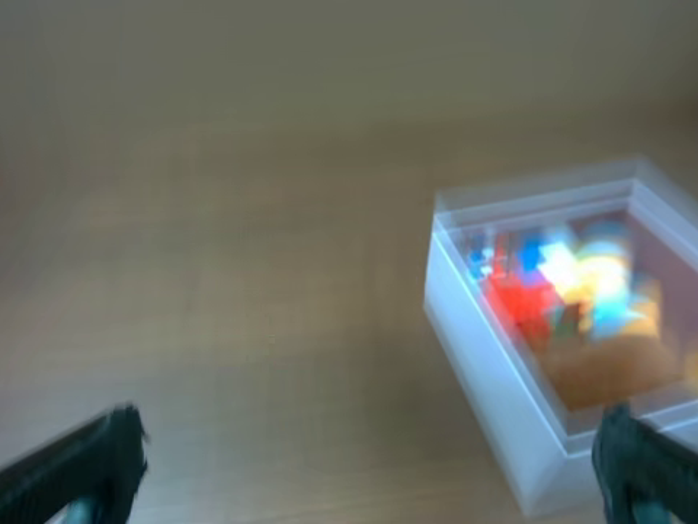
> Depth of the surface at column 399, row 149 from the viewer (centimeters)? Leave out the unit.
59.8
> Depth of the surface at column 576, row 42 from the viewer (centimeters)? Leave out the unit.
64.7
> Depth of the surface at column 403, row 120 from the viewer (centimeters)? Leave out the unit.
65.1
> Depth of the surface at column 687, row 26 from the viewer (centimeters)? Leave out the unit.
64.8
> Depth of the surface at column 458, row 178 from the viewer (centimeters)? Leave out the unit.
55.3
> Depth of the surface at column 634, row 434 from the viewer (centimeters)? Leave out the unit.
7.9
